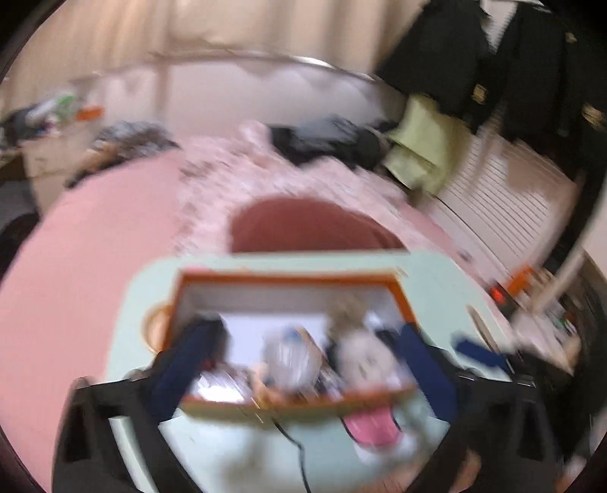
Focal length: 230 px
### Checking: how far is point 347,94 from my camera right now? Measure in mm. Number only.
1114

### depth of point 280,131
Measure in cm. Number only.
95.1

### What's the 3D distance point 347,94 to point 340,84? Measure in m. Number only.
0.078

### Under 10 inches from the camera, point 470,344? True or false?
True

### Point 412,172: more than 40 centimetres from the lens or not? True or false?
True

